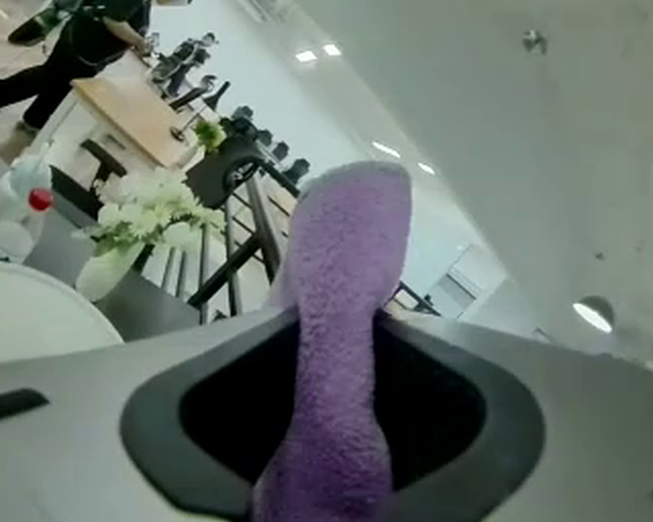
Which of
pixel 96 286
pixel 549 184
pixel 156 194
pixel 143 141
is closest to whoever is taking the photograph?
pixel 156 194

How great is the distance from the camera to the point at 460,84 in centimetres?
241.4

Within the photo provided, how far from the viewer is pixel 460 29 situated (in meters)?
2.065

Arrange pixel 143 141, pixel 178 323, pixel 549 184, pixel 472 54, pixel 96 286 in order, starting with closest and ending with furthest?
pixel 96 286 → pixel 178 323 → pixel 143 141 → pixel 472 54 → pixel 549 184

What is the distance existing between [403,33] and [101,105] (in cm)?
234.4

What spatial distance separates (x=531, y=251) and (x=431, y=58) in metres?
3.286

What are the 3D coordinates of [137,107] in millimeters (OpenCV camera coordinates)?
(-1174, -854, 1535)

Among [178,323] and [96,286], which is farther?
[178,323]

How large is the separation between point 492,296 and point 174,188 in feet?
17.730

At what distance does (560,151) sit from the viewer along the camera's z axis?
2.857 metres

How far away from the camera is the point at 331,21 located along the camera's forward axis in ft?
6.293

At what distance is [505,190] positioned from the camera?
330.4cm

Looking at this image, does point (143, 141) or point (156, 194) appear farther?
point (143, 141)

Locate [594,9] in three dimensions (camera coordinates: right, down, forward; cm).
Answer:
(196.0, -160.7, 122.1)

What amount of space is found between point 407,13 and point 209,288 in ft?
8.404

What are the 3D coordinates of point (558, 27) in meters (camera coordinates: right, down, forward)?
(1.909, -1.719, 1.590)

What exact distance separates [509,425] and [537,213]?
14.822 ft

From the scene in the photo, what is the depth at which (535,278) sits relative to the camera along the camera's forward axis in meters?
4.536

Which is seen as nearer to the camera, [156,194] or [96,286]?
[156,194]

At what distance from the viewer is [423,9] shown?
1.937 meters

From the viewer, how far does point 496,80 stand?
2399 millimetres

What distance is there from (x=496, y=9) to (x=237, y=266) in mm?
2956

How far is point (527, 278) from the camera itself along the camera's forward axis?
4488 millimetres
